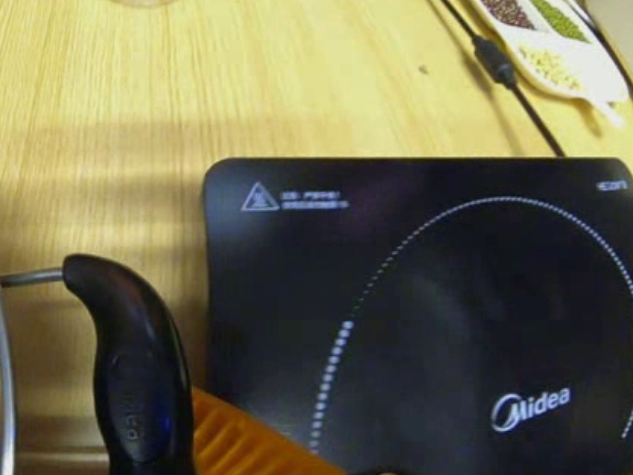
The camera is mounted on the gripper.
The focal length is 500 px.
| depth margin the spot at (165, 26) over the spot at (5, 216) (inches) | 3.4 |
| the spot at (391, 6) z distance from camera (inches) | 14.4 |
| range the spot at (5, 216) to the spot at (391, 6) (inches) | 13.5 |
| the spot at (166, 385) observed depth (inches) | 4.5 |
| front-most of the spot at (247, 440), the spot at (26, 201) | spot at (247, 440) |
